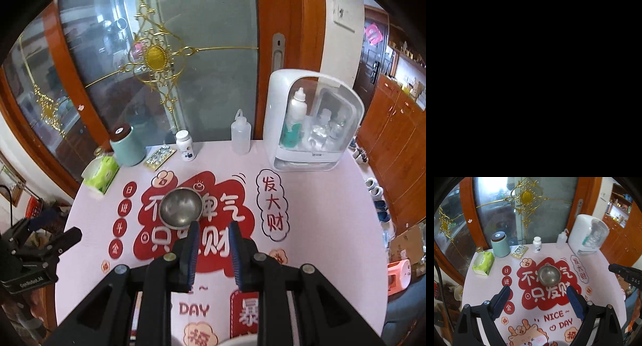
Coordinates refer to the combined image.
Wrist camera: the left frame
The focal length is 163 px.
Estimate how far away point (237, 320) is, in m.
0.27
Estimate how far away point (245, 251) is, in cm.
8.5
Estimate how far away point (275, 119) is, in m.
0.35
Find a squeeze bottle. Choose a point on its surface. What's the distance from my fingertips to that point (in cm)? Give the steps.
Where the fingertips would meet: at (214, 227), depth ≈ 12.9 cm
Squeeze bottle: at (241, 134), depth ≈ 46.5 cm
Ahead = object depth - fingertip depth = 46.5 - 12.9 = 33.6 cm
Right of the fingertips ≈ 8.1 cm
Down from the fingertips ≈ -18.0 cm
Total distance = sqrt(ahead^2 + right^2 + down^2) = sqrt(33.6^2 + 8.1^2 + (-18.0)^2) = 39.0 cm
